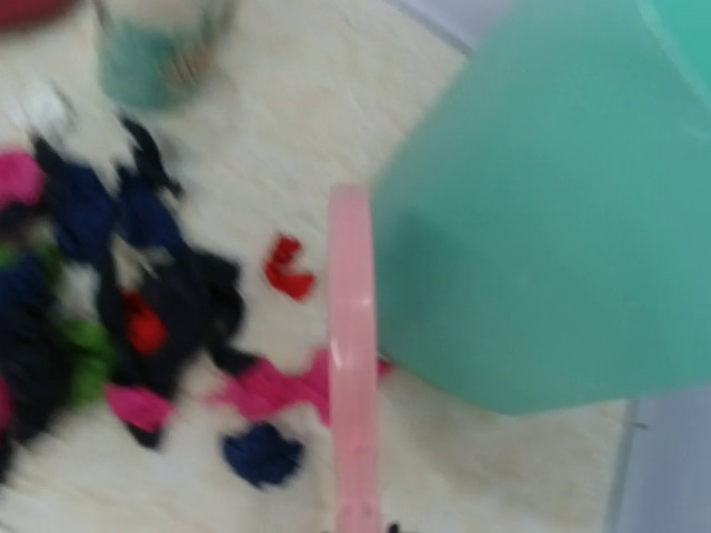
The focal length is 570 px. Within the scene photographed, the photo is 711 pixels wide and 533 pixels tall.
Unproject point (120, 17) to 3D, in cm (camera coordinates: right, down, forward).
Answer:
(-12.3, -13.3, 27.6)

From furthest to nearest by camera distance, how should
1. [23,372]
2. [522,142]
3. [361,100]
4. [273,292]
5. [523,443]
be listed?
1. [361,100]
2. [523,443]
3. [273,292]
4. [23,372]
5. [522,142]

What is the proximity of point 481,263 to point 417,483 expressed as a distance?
6.68 inches

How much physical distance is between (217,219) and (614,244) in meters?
0.242

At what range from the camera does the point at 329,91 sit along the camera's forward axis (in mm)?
434

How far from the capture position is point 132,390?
274mm

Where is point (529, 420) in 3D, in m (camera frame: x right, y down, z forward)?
(0.131, 0.112, 0.395)

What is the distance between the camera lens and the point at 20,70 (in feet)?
1.091

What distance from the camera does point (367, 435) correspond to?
0.356 ft

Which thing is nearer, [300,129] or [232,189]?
[232,189]

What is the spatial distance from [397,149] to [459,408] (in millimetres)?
202

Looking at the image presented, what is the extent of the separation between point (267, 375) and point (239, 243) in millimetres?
86

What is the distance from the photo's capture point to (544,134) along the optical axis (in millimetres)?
190

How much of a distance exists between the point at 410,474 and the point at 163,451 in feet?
0.496

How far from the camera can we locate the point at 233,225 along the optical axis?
355mm

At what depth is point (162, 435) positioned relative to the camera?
0.288m

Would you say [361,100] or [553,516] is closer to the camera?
[553,516]

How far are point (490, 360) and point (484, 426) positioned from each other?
0.105 metres

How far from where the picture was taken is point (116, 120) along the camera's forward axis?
348 mm

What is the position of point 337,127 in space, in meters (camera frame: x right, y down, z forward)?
(-0.010, -0.106, 0.423)

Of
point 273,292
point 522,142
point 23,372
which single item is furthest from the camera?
point 273,292

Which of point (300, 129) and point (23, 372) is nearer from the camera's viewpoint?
point (23, 372)

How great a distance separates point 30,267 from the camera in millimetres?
251
